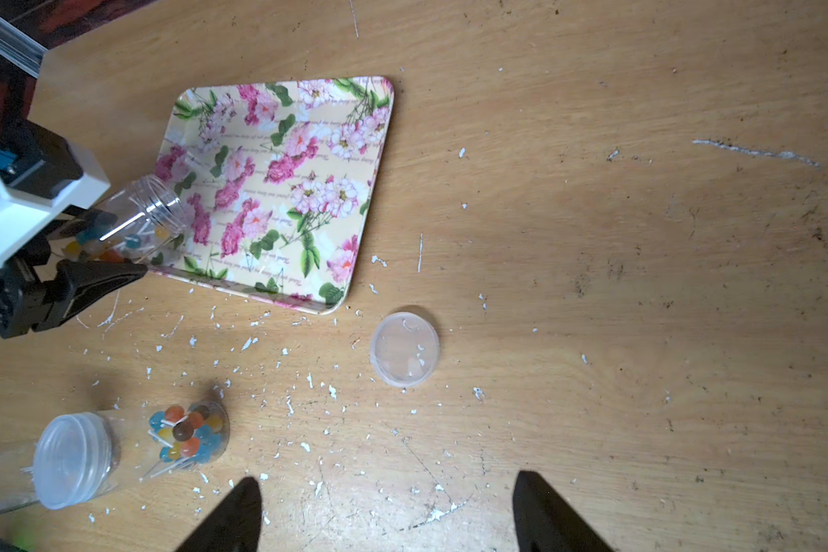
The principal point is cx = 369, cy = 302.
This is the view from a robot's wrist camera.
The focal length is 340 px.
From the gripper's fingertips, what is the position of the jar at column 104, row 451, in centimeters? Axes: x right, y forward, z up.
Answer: (-18.6, 13.1, -4.4)
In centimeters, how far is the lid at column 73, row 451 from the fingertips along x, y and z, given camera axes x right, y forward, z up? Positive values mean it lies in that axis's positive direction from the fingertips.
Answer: (-20.3, 12.7, -4.2)
